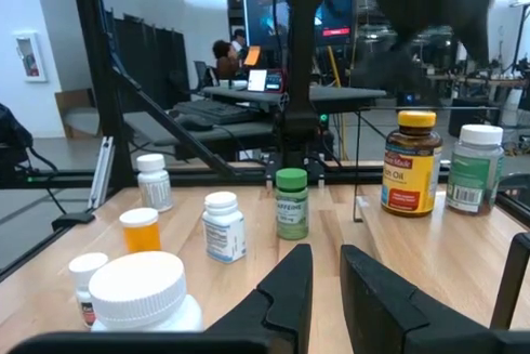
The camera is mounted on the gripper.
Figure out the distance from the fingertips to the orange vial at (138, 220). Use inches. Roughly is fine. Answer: 15
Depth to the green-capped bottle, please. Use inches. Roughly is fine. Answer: 19
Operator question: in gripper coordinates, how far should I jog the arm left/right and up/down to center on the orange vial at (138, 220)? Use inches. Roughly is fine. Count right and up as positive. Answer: [-8, -5]
